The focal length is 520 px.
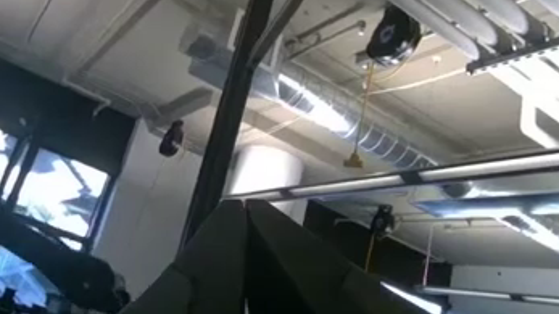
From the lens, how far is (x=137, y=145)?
15.715 ft

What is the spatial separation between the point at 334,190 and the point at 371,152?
0.39 meters

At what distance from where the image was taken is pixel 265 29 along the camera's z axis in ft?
3.10

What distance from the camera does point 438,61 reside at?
10.937 feet

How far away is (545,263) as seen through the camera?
5.45m

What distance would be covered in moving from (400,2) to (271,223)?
7.781ft

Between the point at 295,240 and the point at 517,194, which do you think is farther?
the point at 517,194

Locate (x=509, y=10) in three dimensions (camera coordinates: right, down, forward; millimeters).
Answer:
(953, -619, 2312)

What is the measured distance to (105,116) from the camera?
4.77 m

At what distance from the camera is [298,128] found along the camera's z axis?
4.19m

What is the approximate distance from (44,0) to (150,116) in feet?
4.79

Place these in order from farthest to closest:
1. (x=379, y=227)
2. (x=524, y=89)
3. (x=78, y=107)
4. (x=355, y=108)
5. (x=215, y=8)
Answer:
(x=379, y=227) → (x=78, y=107) → (x=355, y=108) → (x=215, y=8) → (x=524, y=89)

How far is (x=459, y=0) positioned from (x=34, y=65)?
361.5 centimetres

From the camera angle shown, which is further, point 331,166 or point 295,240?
point 331,166

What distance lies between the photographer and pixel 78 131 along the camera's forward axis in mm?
4592

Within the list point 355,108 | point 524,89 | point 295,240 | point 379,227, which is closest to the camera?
point 295,240

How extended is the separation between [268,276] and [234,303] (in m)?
0.02

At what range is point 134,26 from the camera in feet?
11.71

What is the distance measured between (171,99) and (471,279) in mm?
3690

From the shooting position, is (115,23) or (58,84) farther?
(58,84)

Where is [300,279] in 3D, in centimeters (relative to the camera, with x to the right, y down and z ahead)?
(0.3, 1.7, 7.3)

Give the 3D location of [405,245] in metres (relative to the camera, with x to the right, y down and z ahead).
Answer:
(1.316, 0.944, 5.909)

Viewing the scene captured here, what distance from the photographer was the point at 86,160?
4.57 meters
